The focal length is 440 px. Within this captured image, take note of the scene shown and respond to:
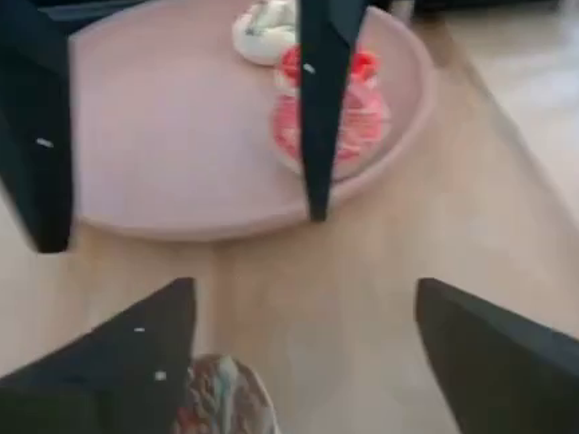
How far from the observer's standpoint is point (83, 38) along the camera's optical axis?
24.3 centimetres

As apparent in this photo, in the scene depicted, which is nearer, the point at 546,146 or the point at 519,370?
the point at 519,370

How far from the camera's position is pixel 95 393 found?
55 mm

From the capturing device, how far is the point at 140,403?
70 millimetres

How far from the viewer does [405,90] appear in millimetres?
206

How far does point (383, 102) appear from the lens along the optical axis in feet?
0.654

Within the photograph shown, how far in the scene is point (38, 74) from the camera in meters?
0.109

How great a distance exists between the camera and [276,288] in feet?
0.523

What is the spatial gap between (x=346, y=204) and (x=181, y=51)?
140 millimetres

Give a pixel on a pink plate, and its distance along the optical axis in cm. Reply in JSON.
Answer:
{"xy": [166, 138], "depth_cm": 20.7}

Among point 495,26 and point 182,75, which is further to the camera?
point 495,26

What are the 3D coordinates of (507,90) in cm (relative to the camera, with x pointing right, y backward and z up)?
(11.4, -23.4, 6.6)

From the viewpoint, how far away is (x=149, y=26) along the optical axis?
25.3 centimetres

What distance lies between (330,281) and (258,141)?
0.258 feet

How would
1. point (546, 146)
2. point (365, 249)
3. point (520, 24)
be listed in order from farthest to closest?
point (520, 24)
point (546, 146)
point (365, 249)

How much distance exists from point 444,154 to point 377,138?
0.040m

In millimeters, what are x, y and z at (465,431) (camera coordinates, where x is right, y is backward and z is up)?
(35, -88, -43)

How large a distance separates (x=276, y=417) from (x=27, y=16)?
0.428ft

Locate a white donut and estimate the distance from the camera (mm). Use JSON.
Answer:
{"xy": [266, 28], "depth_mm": 237}
